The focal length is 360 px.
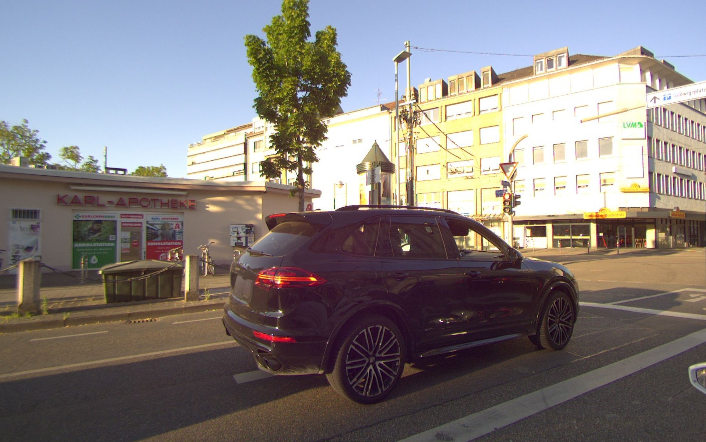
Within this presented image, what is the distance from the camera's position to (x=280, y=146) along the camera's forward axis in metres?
9.98

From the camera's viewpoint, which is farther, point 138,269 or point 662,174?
point 662,174

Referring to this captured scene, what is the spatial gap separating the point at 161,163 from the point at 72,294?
80.4 meters

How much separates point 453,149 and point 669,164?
804 inches

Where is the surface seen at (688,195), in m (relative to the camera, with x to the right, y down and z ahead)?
(34.85, -2.83, 37.92)

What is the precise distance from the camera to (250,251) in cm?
342

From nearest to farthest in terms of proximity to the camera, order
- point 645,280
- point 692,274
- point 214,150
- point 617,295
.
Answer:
1. point 617,295
2. point 645,280
3. point 692,274
4. point 214,150

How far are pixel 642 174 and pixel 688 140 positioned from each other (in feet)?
41.6

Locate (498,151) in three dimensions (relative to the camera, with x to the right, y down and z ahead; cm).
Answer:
(1489, -720, 3775)

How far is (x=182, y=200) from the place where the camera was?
17.3 metres

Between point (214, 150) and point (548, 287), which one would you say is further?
point (214, 150)

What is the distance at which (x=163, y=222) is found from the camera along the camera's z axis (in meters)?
17.1

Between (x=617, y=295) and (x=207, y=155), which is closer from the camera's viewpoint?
(x=617, y=295)

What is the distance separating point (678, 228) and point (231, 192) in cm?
4337

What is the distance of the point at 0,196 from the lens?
13733 millimetres

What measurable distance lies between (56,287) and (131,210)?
731 centimetres

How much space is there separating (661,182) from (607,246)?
9.88m

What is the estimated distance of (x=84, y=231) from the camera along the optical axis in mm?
15513

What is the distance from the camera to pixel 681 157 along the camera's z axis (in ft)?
123

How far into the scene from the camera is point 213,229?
17.8m

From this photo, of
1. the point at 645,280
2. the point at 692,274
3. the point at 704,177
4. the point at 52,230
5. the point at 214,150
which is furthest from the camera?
the point at 214,150

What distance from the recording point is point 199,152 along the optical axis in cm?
6725

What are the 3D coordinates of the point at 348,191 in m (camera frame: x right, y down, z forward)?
(-1.01, -4.10, 48.55)
